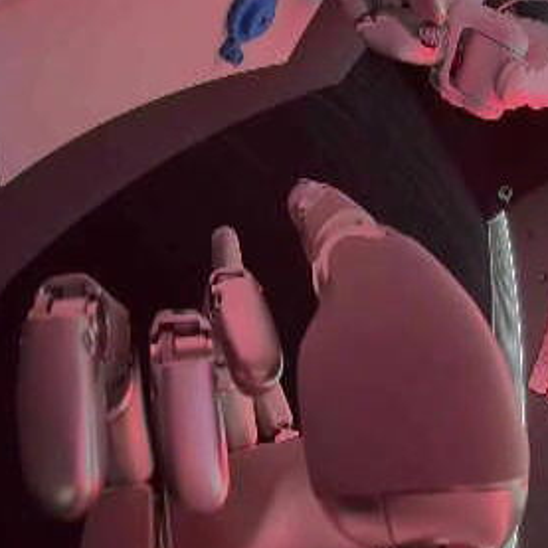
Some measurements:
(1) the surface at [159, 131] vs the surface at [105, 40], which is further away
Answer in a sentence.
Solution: The surface at [159, 131] lies farther out.
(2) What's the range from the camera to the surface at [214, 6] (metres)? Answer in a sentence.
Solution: It's roughly 0.191m from the lens.
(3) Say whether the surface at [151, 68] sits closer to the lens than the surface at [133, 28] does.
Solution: No
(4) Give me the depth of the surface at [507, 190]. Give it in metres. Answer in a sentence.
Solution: I'd say 1.833m.
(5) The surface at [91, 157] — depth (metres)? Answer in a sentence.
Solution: That's 0.218m.
